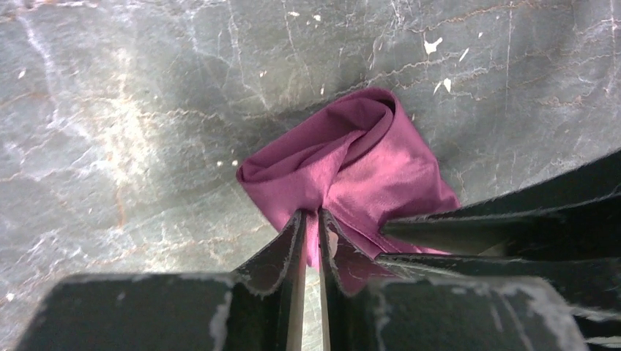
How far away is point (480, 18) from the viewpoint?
167 mm

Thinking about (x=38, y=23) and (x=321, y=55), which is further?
(x=321, y=55)

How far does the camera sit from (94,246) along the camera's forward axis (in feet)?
0.494

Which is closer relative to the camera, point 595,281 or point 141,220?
point 595,281

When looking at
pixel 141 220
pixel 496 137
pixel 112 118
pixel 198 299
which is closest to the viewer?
pixel 198 299

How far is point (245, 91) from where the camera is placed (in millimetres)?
144

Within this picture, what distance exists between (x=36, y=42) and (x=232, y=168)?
8.6cm

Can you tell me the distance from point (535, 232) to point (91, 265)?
0.212 metres

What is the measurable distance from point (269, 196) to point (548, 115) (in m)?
0.201

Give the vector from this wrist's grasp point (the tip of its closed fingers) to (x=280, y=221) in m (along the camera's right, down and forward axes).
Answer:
(-0.015, 0.004, 0.008)

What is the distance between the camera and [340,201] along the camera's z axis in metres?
0.163

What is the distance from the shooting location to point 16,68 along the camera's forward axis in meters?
0.114

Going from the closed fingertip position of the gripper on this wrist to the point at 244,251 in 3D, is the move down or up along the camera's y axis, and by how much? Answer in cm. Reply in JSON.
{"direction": "down", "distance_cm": 2.4}

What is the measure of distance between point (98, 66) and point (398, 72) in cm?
13.5

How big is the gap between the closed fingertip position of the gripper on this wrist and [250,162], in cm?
3.9

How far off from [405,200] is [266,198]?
80 millimetres

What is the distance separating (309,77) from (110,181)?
10.2 centimetres

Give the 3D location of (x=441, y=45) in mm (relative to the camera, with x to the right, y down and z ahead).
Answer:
(67, -69, 166)

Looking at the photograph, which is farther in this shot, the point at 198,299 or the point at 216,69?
the point at 216,69

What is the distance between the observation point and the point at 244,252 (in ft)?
0.594

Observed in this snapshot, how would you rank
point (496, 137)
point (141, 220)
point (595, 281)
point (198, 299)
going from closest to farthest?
point (198, 299) → point (595, 281) → point (141, 220) → point (496, 137)

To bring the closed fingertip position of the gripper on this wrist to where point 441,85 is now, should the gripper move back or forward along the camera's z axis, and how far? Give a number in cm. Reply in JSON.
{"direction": "forward", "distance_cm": 2.8}

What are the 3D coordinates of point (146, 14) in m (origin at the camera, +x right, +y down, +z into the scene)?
(-0.064, -0.062, 0.119)

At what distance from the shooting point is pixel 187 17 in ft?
0.407

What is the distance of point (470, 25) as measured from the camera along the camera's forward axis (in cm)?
16.7

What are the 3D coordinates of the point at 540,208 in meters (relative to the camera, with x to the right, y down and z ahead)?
(0.097, 0.014, 0.136)

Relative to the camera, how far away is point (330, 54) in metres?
0.149
